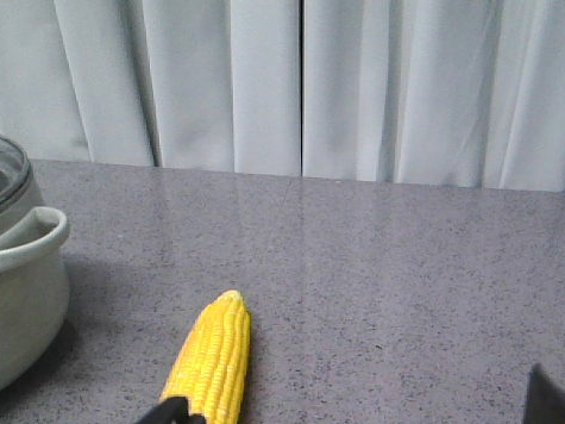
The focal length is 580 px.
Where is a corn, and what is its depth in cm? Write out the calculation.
Pixel: (208, 369)
Edge pixels: (171, 373), (243, 386)
Span in the image = sqrt((243 - 171)**2 + (386 - 373)**2) = 73 px
True span ~ 4.8 cm
Depth = focal length * true span / span in the image = 580 * 4.8 / 73 = 38.1 cm
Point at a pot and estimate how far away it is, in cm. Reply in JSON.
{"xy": [18, 232], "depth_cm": 37.6}
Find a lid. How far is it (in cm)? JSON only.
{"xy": [0, 161], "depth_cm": 44.6}
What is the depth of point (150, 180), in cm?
75.4
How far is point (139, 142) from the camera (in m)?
0.773
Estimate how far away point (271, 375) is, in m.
0.447
